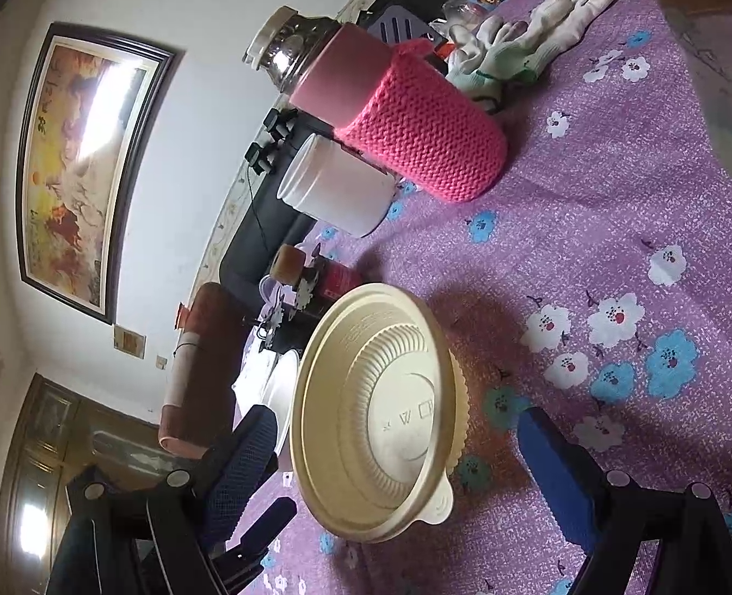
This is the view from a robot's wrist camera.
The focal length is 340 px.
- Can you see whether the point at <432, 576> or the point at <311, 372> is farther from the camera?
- Farther: the point at <311, 372>
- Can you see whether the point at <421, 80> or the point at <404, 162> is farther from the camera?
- Farther: the point at <404, 162>
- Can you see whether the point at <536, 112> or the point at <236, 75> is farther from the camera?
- Farther: the point at <236, 75>
